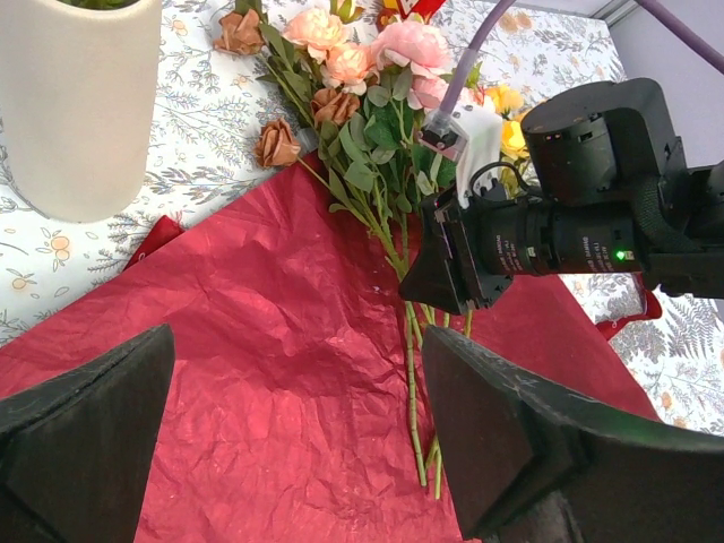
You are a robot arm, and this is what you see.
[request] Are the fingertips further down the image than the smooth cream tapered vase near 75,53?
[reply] Yep.
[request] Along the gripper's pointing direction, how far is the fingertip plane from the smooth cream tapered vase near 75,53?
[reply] I'd say 14.0 centimeters.
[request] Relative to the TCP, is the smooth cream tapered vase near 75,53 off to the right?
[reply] Nope.
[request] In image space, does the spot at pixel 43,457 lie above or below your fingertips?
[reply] The spot at pixel 43,457 appears below the fingertips in the image.
